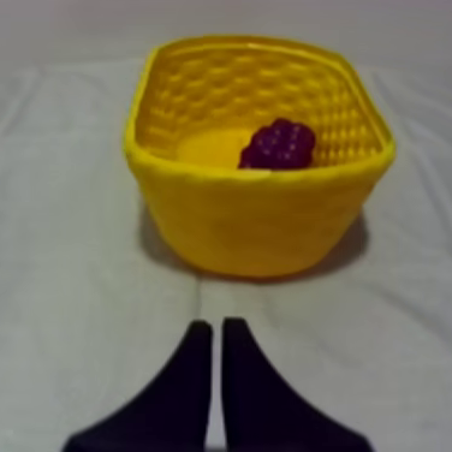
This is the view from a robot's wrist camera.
Question: Before the grasp: does the yellow basket located at (251, 221) fit within a 8.1 centimeters grip aperture? Format: JSON
Answer: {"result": false}

